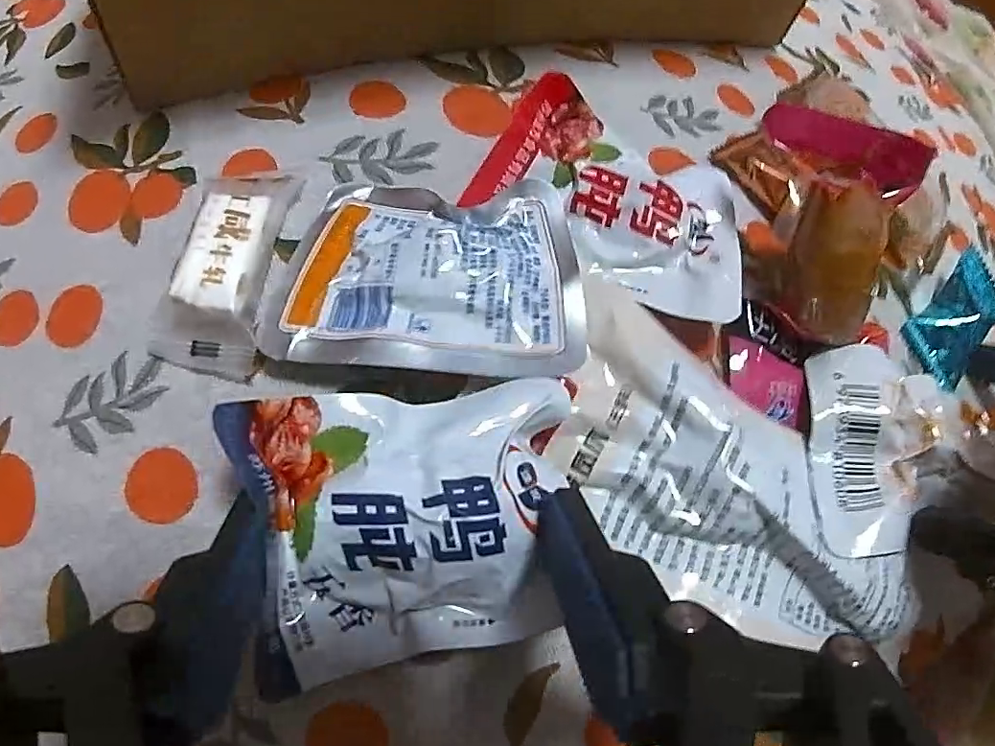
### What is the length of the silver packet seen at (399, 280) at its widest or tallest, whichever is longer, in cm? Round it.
8

